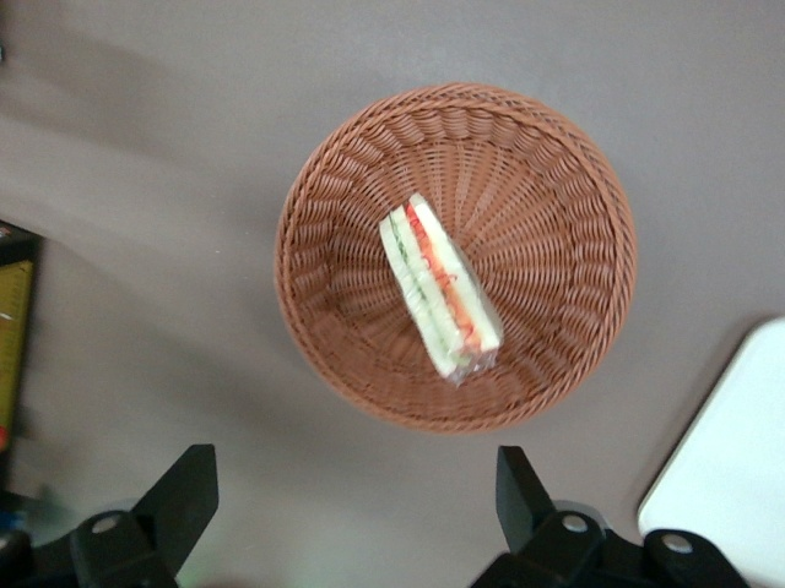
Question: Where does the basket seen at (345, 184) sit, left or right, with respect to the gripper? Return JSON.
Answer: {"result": "left"}

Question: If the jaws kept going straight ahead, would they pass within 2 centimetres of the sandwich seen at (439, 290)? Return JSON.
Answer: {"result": false}

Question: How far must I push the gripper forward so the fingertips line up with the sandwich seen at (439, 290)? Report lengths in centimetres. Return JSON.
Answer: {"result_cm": 19.9}

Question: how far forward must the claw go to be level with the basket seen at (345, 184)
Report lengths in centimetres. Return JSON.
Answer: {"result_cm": 27.3}

